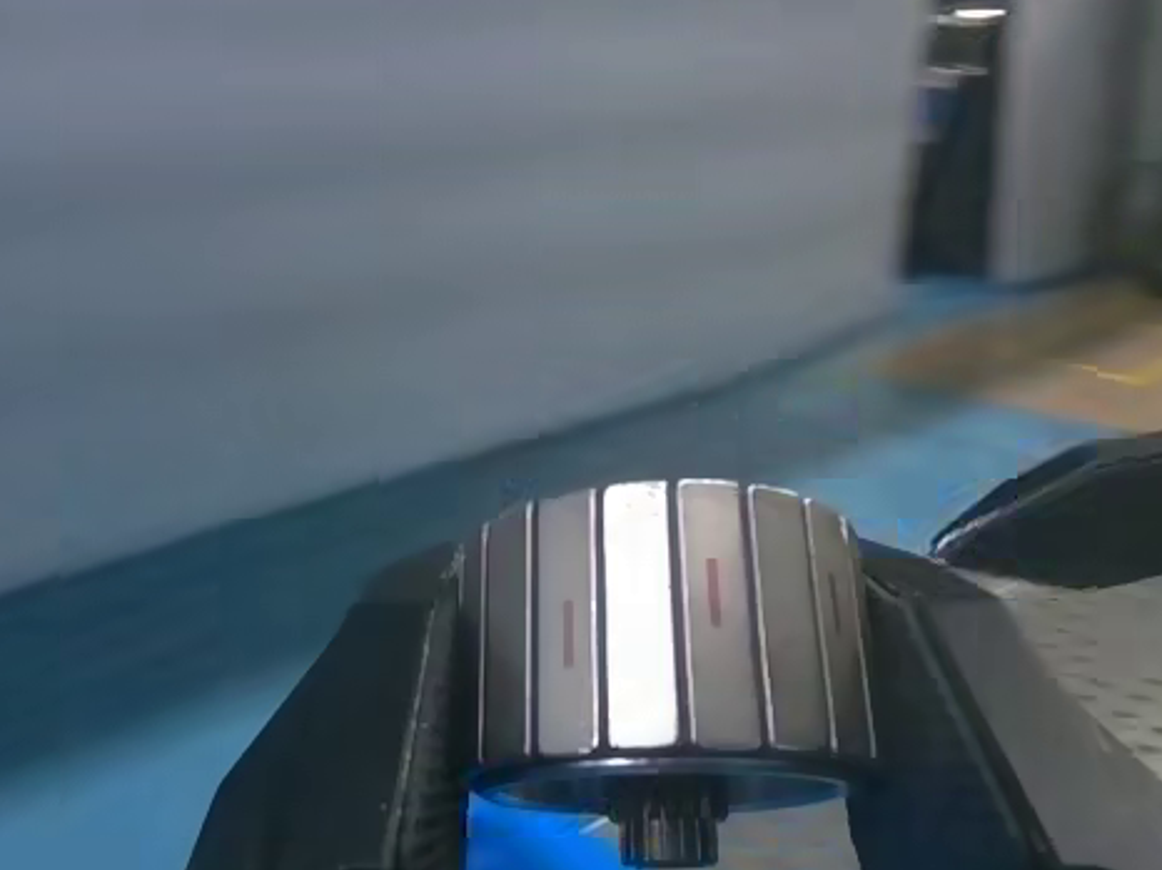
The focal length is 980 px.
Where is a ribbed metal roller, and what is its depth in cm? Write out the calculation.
Position in the image: (672, 641)
Edge pixels: (479, 685), (867, 662)
Size in the image = sqrt((867 - 479)**2 + (685 - 662)**2) = 389 px
Physical size ~ 3.2 cm
Depth = focal length * physical size / size in the image = 980 * 3.2 / 389 = 8.1 cm
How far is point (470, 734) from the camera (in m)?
0.081
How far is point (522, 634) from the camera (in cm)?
8.1
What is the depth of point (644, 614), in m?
0.078
